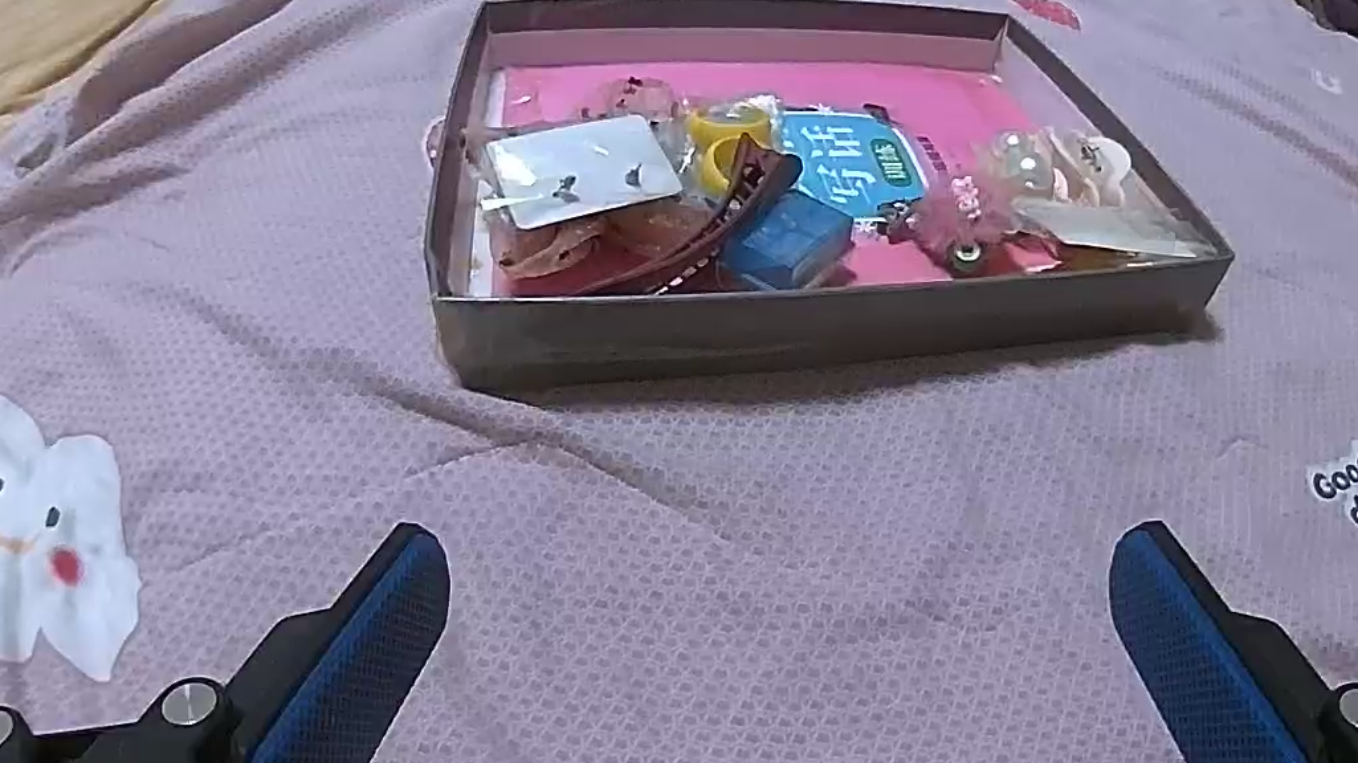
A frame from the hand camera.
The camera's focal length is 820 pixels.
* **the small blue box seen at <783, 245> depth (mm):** 279
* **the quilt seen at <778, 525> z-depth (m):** 0.232
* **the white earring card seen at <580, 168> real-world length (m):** 0.070
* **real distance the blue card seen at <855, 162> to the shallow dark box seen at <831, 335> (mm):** 130
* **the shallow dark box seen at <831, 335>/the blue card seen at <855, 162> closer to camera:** shallow dark box
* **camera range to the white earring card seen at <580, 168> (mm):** 280
